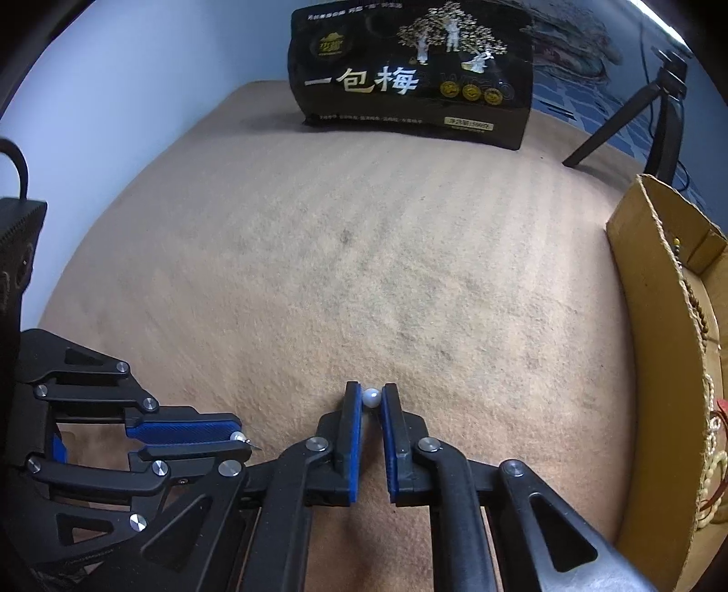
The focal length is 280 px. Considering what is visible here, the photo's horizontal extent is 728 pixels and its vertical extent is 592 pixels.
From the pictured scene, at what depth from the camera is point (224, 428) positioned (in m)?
0.12

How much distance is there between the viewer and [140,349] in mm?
153

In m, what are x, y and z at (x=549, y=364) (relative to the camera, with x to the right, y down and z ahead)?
(0.094, 0.025, 0.121)

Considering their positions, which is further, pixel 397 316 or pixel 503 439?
pixel 397 316

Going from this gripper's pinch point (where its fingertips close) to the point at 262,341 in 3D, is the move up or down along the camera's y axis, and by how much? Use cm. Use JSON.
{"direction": "up", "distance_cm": 2.3}

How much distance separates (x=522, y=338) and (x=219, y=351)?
167 millimetres

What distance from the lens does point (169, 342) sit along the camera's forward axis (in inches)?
5.98

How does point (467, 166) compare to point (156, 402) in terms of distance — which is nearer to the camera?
point (156, 402)

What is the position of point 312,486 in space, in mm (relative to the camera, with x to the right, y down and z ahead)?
(-14, 46, 64)

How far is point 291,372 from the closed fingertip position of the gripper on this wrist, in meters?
0.04

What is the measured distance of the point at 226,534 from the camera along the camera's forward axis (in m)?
0.04

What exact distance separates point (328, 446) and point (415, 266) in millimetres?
110

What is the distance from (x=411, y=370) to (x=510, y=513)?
84mm

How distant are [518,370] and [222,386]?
6.10 inches

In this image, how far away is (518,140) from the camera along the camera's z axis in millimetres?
202

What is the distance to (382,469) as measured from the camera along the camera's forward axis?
11.0 centimetres

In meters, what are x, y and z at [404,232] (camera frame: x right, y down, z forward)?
(0.024, -0.052, 0.168)

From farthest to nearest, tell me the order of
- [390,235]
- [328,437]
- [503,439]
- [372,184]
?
[372,184]
[390,235]
[503,439]
[328,437]

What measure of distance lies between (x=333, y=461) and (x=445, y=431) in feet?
0.20

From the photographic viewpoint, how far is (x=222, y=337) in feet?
0.49

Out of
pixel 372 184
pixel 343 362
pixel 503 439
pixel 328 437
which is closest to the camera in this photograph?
pixel 328 437

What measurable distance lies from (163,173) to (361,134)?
28.2 centimetres

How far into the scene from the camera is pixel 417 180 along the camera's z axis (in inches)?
7.57

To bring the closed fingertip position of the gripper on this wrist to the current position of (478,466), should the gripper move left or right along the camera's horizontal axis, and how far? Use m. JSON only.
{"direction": "right", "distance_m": 0.033}

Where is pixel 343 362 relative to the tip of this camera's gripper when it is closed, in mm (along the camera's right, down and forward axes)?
(-12, -14, 5)

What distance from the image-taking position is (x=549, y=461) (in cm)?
9.8
